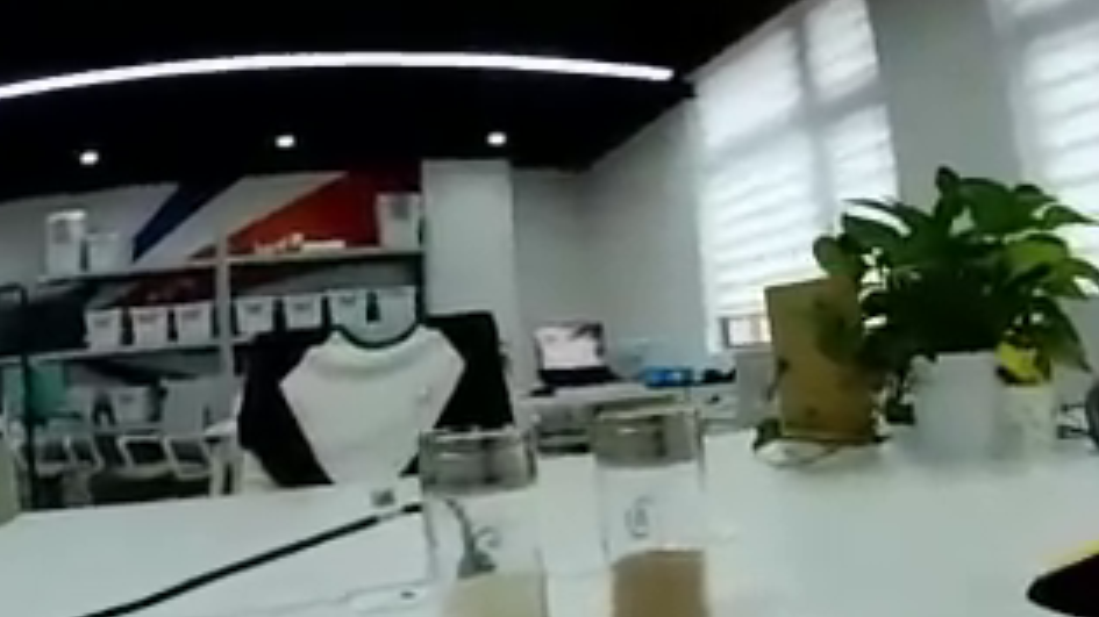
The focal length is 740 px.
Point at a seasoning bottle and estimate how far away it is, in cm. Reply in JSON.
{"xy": [479, 472], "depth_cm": 31.1}
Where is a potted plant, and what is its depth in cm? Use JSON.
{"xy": [961, 280], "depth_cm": 78.9}
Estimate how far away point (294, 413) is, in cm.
115.9
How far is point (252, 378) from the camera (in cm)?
117.2
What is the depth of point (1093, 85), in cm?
191.5
